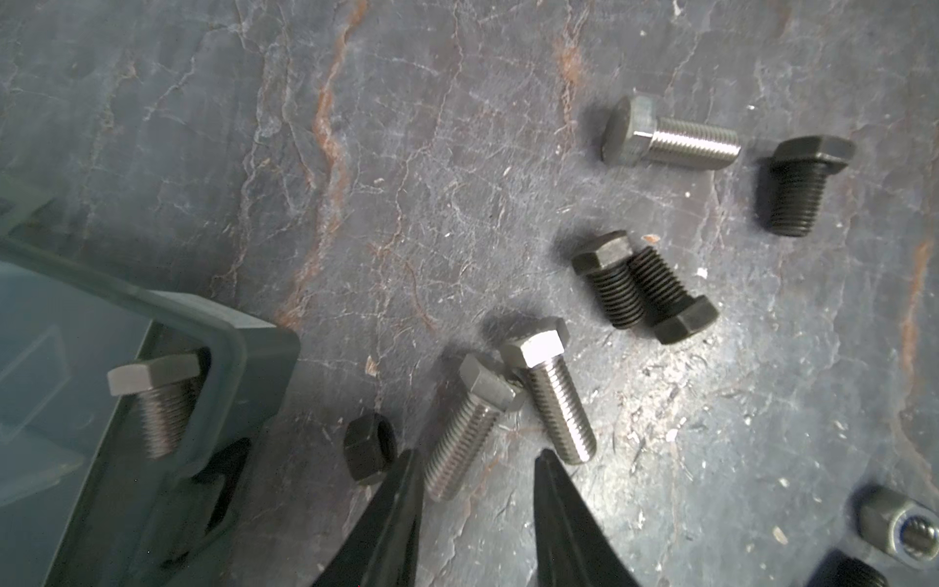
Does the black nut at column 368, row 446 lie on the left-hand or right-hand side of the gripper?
Left
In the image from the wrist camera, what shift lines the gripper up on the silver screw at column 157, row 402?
11 centimeters to the left, then 1 centimeter up
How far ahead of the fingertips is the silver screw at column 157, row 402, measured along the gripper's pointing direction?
2 centimeters
